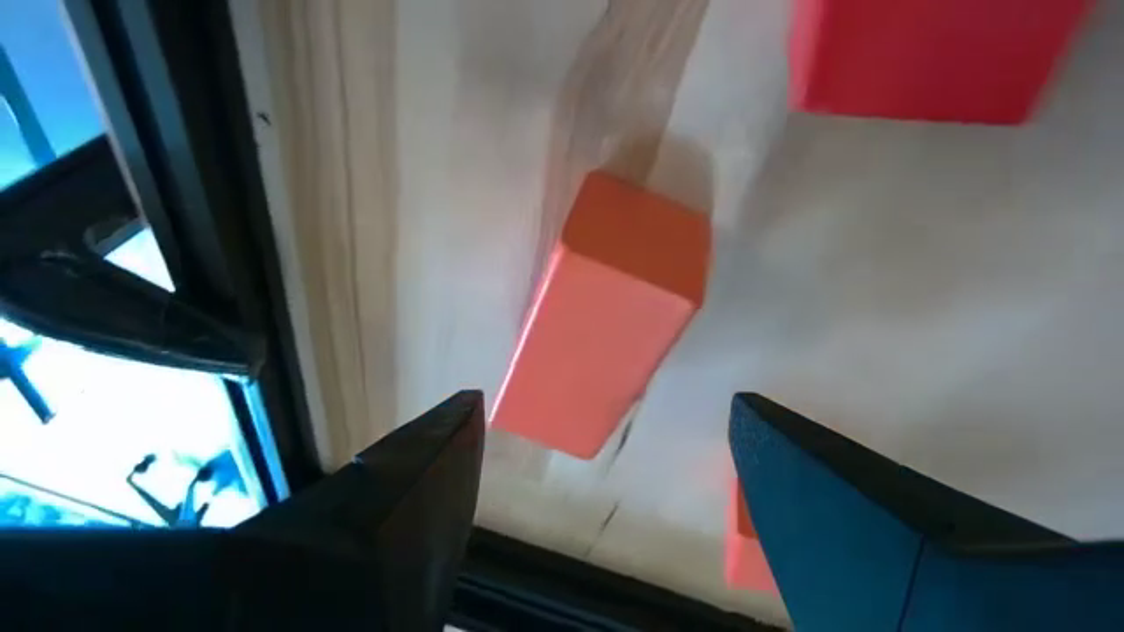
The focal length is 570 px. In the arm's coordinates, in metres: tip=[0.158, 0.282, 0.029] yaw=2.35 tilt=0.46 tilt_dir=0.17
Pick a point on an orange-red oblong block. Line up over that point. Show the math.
Orange-red oblong block: pixel (605, 316)
Spot straight below the gripper: (629, 380)
Error right in the picture ~ -0.006 m
Error up in the picture ~ 0.016 m
Picture right, in the arm's axes = (cos(yaw), sin(yaw)) = (cos(2.35), sin(2.35)) = (-0.703, 0.711)
Picture up, in the arm's axes = (-sin(yaw), cos(yaw)) = (-0.711, -0.703)
Move = error right * picture right + error up * picture up = -0.006 * (-0.703, 0.711) + 0.016 * (-0.711, -0.703) = (-0.007, -0.016) m
Goal = tip + move = (0.158, 0.282) + (-0.007, -0.016) = (0.151, 0.266) m
Length of the move = sqrt((-0.007)**2 + (-0.016)**2) = 0.017 m
Lined up to begin with (within 0.02 m)? 0.017 < 0.02, so yes
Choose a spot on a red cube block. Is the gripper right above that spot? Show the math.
Red cube block: pixel (929, 51)
Spot straight below the gripper: (629, 380)
Error right in the picture ~ 0.032 m
Error up in the picture ~ 0.065 m
Picture right, in the arm's axes = (cos(yaw), sin(yaw)) = (cos(2.35), sin(2.35)) = (-0.703, 0.711)
Picture up, in the arm's axes = (-sin(yaw), cos(yaw)) = (-0.711, -0.703)
Move = error right * picture right + error up * picture up = 0.032 * (-0.703, 0.711) + 0.065 * (-0.711, -0.703) = (-0.069, -0.023) m
Goal = tip + move = (0.158, 0.282) + (-0.069, -0.023) = (0.089, 0.259) m
Length of the move = sqrt((-0.069)**2 + (-0.023)**2) = 0.073 m
Lined up (within 0.02 m)? 0.073 >= 0.02, so no
